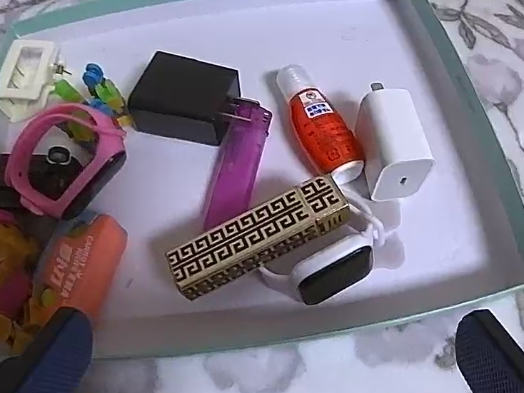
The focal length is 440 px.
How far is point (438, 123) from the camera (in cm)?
24.9
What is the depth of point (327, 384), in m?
0.187
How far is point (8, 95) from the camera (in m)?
0.235
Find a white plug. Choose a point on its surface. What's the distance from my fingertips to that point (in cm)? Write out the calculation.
Where the fingertips would meet: at (273, 303), depth ≈ 12.9 cm
White plug: at (390, 135), depth ≈ 19.6 cm
Forward = object depth − fingertip depth = 19.6 − 12.9 = 6.7 cm
Right of the fingertips ≈ 5.5 cm
Down from the fingertips ≈ -5.8 cm
Total distance = √(forward² + right² + down²) = √(6.7² + 5.5² + (-5.8)²) = 10.4 cm
